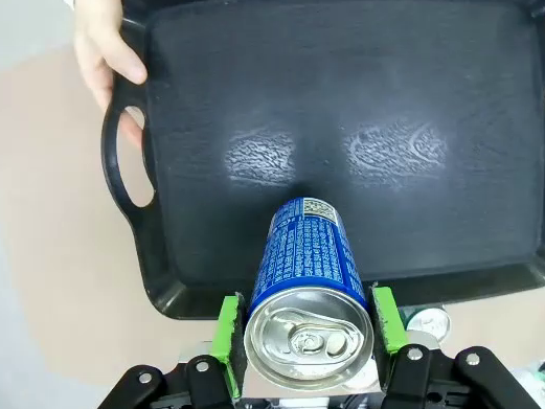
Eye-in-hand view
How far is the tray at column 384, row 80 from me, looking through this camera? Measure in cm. 29.2 centimetres
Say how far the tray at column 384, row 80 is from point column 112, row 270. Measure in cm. 47.9 centimetres
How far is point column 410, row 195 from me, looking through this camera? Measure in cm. 31.1 centimetres
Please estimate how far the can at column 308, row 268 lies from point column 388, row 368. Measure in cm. 5.1 centimetres
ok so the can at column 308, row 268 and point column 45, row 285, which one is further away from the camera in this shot Point column 45, row 285
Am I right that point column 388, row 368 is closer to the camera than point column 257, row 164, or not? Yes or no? Yes
